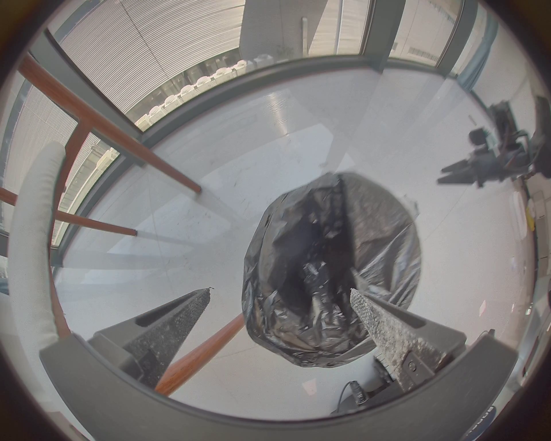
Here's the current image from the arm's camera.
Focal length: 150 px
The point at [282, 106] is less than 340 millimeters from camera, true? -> Nope
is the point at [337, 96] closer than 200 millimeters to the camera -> Nope
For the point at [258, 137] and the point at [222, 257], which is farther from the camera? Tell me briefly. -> It's the point at [258, 137].
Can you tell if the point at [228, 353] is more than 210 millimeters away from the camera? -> Yep
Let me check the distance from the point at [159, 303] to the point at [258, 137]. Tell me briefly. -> Estimated: 699 millimeters.
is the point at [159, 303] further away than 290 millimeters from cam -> Yep
